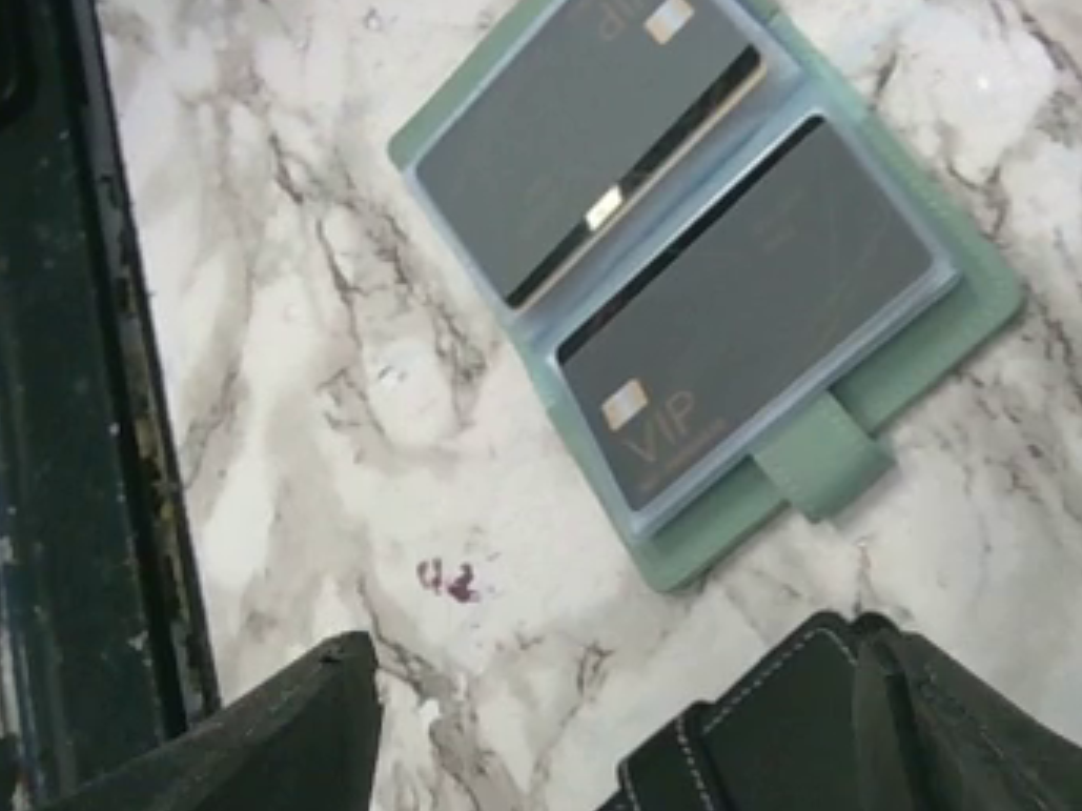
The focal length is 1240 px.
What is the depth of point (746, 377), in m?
0.270
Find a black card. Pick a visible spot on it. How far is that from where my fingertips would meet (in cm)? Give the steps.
Where the fingertips would meet: pixel (620, 667), depth ≈ 14.9 cm
Black card: pixel (802, 257), depth ≈ 26.9 cm
Ahead = object depth - fingertip depth = 26.9 - 14.9 = 12.0 cm
Right of the fingertips ≈ 3.5 cm
Down from the fingertips ≈ -7.3 cm
Distance = sqrt(ahead^2 + right^2 + down^2) = sqrt(12.0^2 + 3.5^2 + (-7.3)^2) = 14.5 cm
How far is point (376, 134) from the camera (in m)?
0.364
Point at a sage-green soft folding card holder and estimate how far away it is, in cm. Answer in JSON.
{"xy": [818, 462], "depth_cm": 26.0}
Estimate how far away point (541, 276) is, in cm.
30.4
